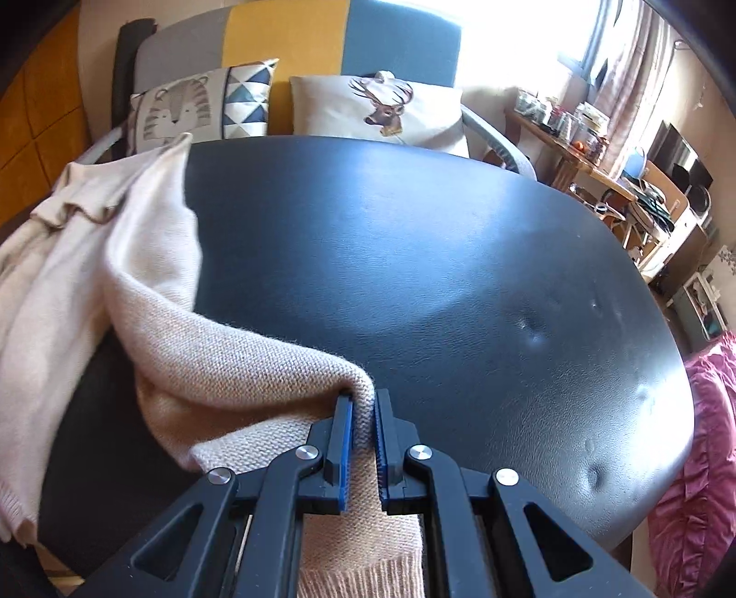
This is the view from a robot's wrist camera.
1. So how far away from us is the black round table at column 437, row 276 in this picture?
Somewhere near 9.0 in.
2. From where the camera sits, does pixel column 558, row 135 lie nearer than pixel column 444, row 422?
no
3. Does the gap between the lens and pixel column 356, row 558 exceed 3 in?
yes
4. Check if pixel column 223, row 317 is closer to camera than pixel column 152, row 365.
no
